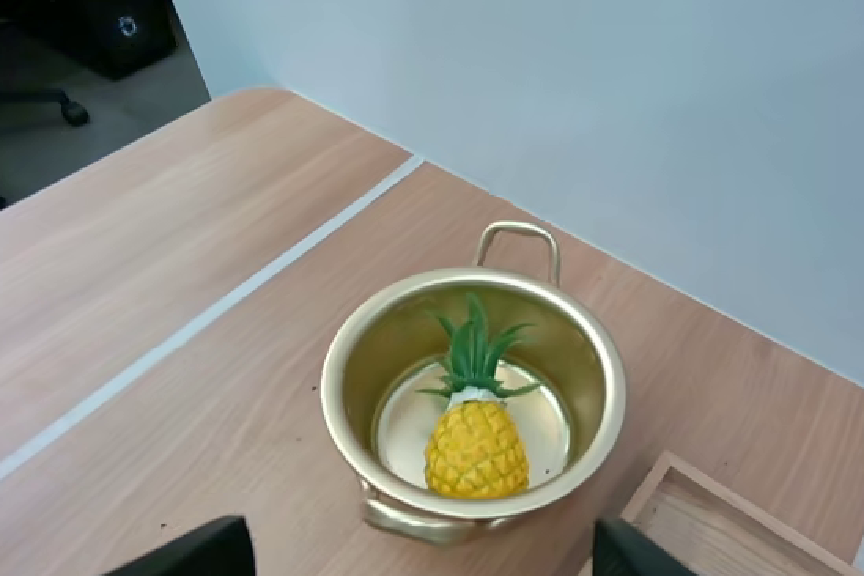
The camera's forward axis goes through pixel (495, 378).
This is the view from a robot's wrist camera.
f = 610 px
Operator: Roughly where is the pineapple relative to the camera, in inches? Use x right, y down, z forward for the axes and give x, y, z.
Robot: [-0.4, 1.6, 12.6]
